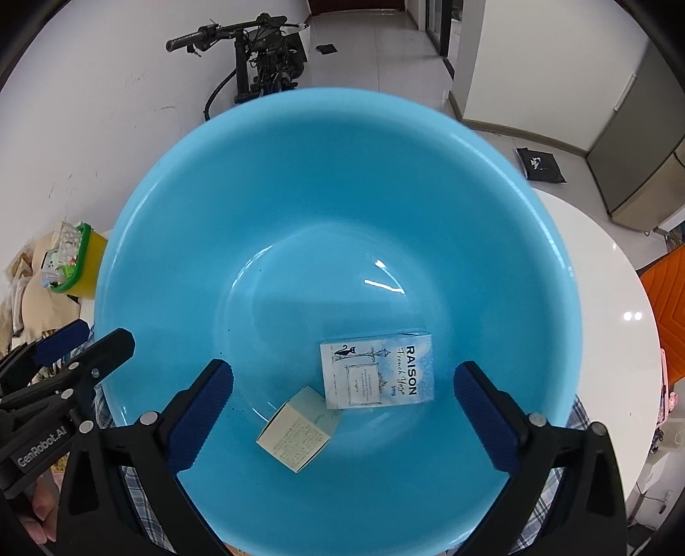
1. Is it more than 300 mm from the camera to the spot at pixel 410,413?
no
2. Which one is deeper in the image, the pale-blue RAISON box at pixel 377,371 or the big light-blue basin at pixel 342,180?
The pale-blue RAISON box is the more distant one.
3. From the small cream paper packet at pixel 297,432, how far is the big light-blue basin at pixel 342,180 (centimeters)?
The distance is about 18.0 cm.
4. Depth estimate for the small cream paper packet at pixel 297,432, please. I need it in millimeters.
170 mm, roughly.
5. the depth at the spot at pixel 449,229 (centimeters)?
It's about 14.6 cm away.
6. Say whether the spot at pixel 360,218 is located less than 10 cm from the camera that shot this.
no
